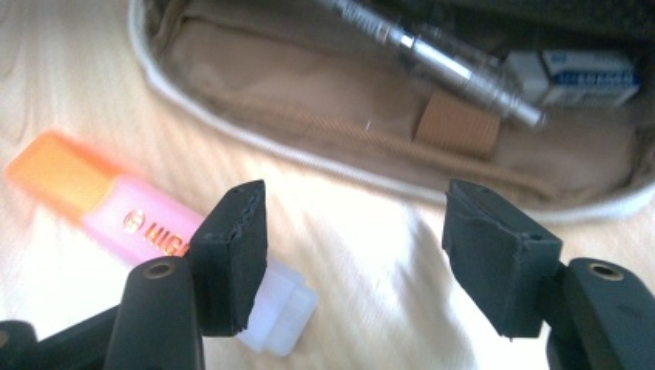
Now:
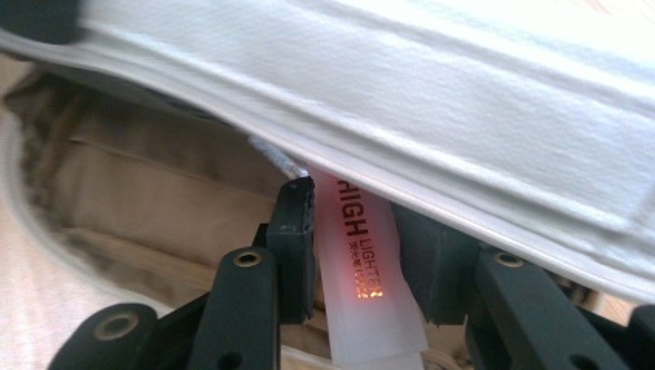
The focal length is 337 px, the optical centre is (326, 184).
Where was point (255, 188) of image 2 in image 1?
[348, 53]
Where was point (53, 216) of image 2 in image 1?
[172, 74]
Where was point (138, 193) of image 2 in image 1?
[242, 58]
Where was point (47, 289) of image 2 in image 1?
[167, 137]
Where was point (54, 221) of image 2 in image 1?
[174, 77]
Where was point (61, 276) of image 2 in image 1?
[177, 128]
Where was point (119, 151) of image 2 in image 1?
[224, 25]
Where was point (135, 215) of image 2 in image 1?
[241, 75]
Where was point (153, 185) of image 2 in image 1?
[255, 52]
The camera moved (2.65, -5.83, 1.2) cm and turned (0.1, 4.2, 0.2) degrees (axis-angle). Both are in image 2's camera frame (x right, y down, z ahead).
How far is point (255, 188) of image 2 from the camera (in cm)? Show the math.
In image 1: (348, 53)
Lens distortion: small
Corrected for the turn = (348, 53) rotated by (-0.1, -4.2, -0.2) degrees = (323, 54)
Shift in y = 54 - 188 = -134 px
Pixels from centre = 54 - 184 = -130 px
Depth = (focal length * move down - pixels from centre * move ahead) / shift = (337 * (-5.83) - (-130) * 1.2) / (-134) = (-1964.71 - (-156)) / (-134) = -1808.71 / (-134) = 13.5 cm
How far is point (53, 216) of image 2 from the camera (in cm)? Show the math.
In image 1: (172, 74)
Lens distortion: small
Corrected for the turn = (172, 74) rotated by (-0.1, -4.2, -0.2) degrees = (141, 71)
Shift in y = 71 - 216 = -145 px
Pixels from centre = 71 - 184 = -113 px
Depth = (focal length * move down - pixels from centre * move ahead) / shift = (337 * (-5.83) - (-113) * 1.2) / (-145) = (-1964.71 - (-135.6)) / (-145) = -1829.11 / (-145) = 12.6 cm
